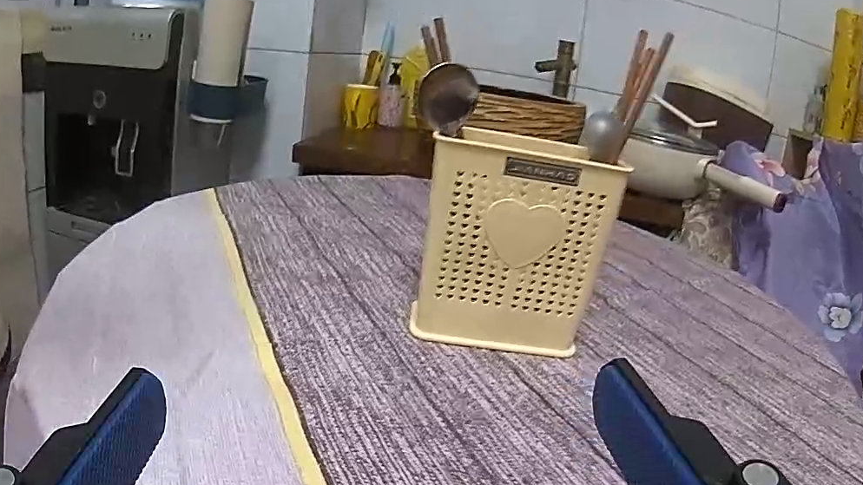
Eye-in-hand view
* **the metal ladle located at [445, 101] aperture needed:** 4.1 centimeters
* **farther from camera (the pot located at [672, 167] vs the metal ladle located at [445, 101]):** The pot
* **the cream perforated utensil holder depth from viewpoint:** 35.5 centimeters
